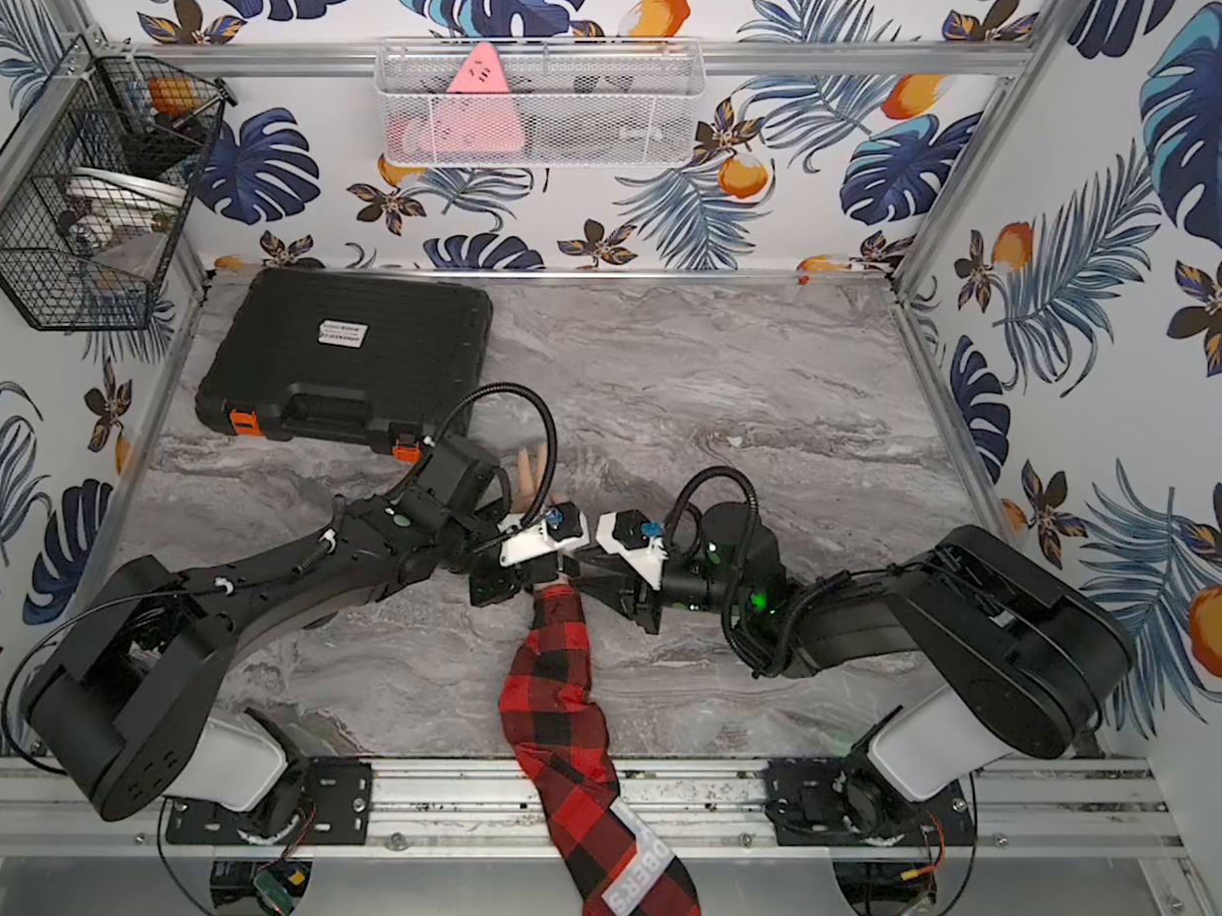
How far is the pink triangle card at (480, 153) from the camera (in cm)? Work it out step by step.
Physical size ≈ 10.0 cm
Edges: (440, 153), (520, 153)
Size in pixels = 520 − 440 = 80 px
Focal length ≈ 740 px
Distance from the camera = focal length × physical size ÷ size in pixels = 740 × 10.0 ÷ 80 = 92.5 cm
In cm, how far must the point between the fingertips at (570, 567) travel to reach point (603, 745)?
18.2
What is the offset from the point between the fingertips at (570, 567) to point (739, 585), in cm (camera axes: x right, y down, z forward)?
15.0, -2.1, -13.5
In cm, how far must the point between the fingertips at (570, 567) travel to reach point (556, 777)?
21.0
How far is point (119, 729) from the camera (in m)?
0.43
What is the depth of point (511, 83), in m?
0.94
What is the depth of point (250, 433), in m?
1.02
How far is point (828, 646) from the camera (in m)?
0.63
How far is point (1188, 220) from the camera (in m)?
0.74
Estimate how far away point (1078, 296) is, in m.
0.89
